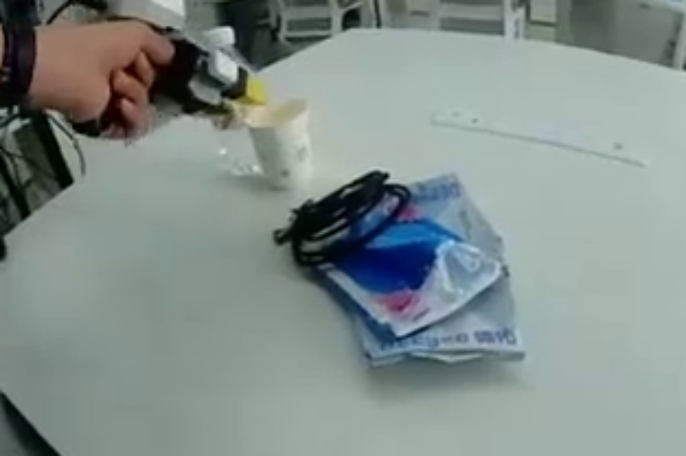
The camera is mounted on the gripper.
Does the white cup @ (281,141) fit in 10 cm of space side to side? Yep.
